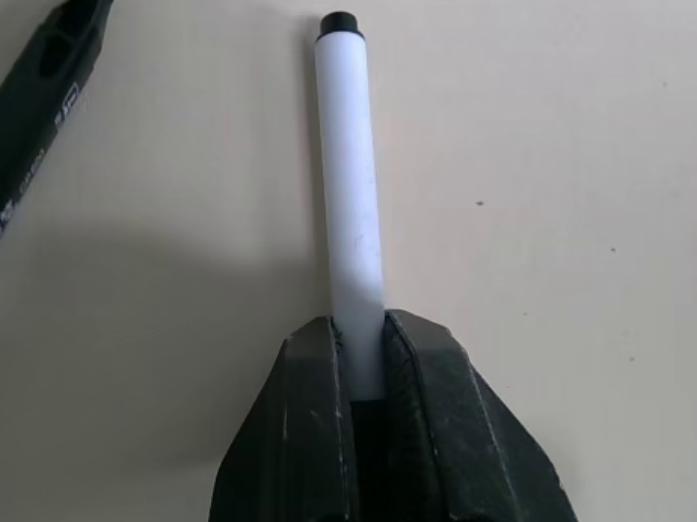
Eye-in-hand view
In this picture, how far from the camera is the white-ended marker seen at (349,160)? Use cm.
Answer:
Roughly 10.1 cm.
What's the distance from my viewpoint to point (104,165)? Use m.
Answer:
Roughly 0.095 m.
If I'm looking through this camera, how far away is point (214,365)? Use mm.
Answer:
Roughly 90 mm.
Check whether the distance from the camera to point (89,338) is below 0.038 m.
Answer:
No.
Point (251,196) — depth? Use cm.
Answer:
Roughly 10.0 cm.
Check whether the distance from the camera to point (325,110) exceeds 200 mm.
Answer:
No.
